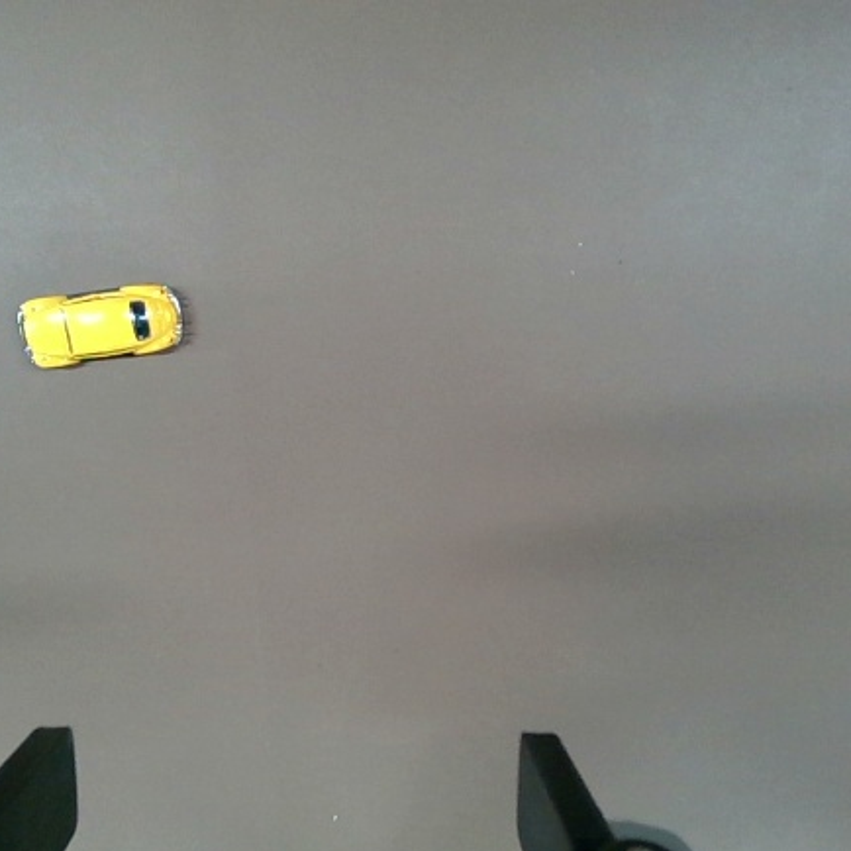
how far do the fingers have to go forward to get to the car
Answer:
35.1 centimetres.
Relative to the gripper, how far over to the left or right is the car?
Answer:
Left 12.7 centimetres.
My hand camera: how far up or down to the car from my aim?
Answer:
Up 12.2 centimetres.
